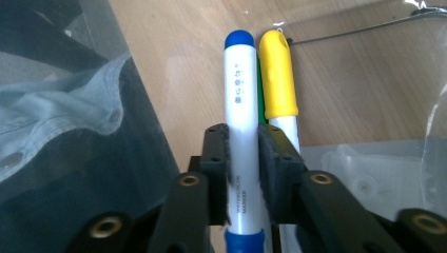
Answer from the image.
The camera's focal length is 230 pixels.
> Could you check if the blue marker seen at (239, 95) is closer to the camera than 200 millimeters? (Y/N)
Y.
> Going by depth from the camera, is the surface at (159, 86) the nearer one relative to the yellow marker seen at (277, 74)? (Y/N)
N.
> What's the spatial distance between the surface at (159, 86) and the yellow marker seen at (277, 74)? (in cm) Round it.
9 centimeters.
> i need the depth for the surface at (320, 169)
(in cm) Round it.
13 centimeters.
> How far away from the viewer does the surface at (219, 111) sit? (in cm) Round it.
16 centimeters.
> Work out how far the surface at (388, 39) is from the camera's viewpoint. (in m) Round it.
0.12 meters.
